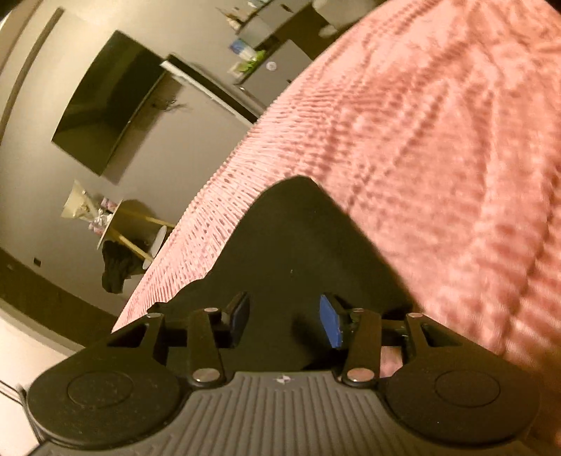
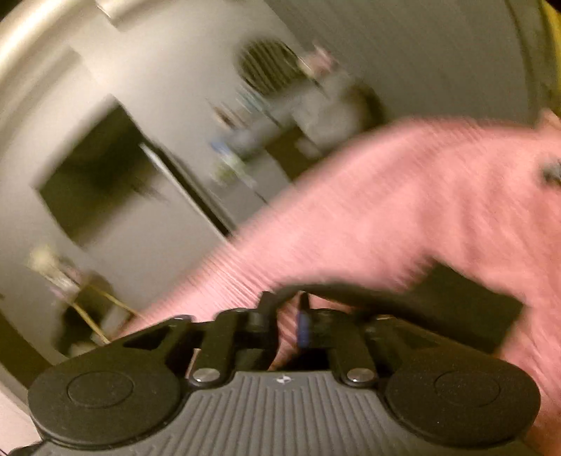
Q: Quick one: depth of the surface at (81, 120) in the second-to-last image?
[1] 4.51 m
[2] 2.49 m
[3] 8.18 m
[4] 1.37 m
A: 4
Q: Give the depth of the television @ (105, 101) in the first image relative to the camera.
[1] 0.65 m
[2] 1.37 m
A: 2
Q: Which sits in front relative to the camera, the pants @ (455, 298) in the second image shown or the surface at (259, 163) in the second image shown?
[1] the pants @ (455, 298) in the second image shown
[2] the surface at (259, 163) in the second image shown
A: 1
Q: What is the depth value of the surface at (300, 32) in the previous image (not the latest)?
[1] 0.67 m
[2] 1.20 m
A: 2
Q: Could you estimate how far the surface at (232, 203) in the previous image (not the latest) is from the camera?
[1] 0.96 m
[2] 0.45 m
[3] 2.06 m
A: 2
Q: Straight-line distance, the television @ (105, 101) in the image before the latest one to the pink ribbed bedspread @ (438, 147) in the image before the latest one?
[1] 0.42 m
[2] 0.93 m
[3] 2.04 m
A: 3
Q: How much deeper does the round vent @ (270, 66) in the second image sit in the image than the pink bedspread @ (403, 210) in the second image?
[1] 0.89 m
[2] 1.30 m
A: 2
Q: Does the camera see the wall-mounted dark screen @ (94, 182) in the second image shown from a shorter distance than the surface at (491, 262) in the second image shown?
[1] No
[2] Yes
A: 1
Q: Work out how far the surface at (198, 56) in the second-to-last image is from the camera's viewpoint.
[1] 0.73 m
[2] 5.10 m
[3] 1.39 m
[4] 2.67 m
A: 3
